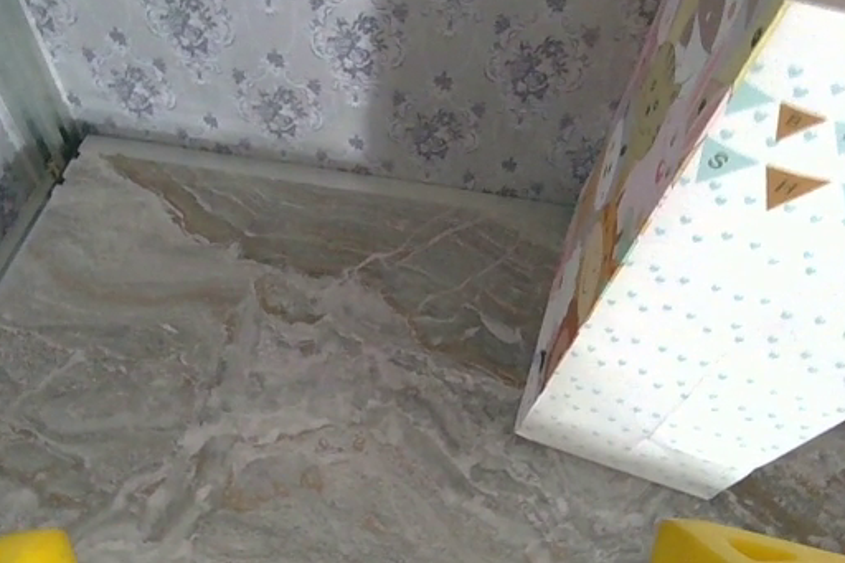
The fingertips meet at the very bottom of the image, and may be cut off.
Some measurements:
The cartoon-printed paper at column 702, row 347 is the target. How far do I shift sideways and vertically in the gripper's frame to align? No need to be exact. Right by 0.14 m, then down by 0.05 m.
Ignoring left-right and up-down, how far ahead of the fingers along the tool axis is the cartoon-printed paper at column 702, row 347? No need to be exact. 0.17 m.
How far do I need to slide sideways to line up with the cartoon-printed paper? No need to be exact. Right by 0.14 m.
